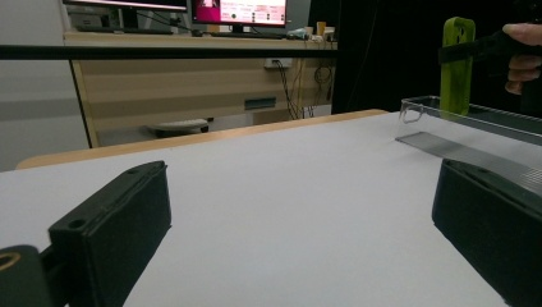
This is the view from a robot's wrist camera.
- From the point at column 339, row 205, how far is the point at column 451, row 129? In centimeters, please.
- 25.4 centimeters
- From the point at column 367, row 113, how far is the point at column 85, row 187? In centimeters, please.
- 65.8 centimeters
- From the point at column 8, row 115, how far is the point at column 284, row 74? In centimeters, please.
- 130.3 centimeters
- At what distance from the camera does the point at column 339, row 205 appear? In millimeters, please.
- 304 millimeters
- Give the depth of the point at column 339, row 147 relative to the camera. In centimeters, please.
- 45.9 centimeters
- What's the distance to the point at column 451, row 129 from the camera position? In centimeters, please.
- 42.4 centimeters
